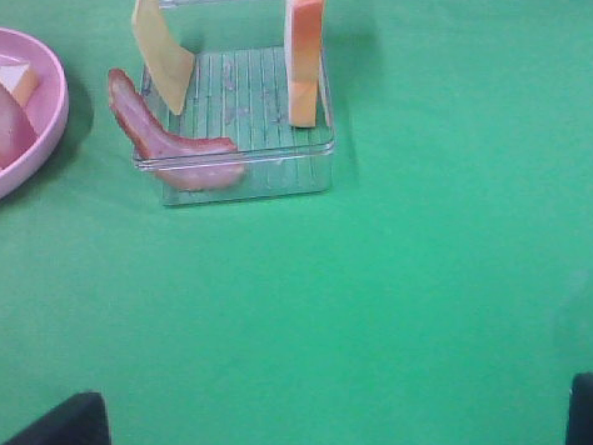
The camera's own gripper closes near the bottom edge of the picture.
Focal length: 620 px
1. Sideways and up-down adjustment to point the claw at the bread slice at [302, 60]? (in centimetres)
1.1 cm left, 4.9 cm up
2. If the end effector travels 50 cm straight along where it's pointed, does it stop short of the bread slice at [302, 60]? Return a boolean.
false
